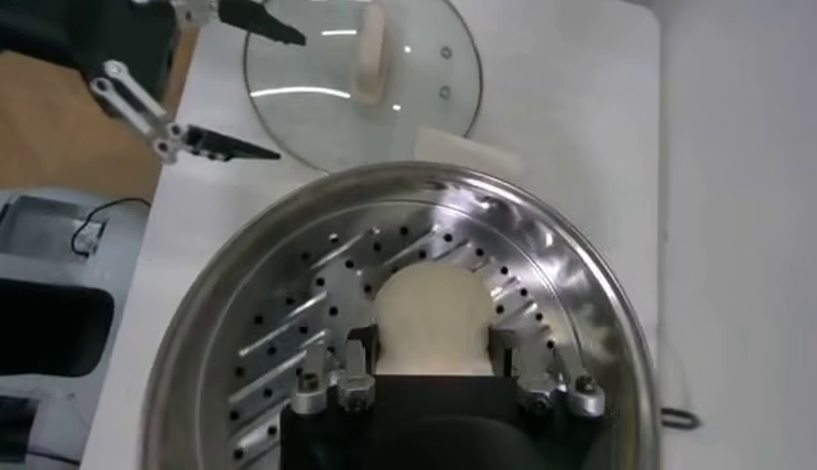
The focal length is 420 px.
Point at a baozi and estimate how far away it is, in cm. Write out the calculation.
Location: (432, 319)
Endpoints: (377, 318), (492, 318)
Apparent size = 492 − 377 = 115 px
Actual size ≈ 6.2 cm
Depth = focal length × actual size ÷ apparent size = 420 × 6.2 ÷ 115 = 22.6 cm
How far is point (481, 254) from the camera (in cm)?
29.4
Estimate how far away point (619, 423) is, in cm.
25.5
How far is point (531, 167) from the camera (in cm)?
51.2
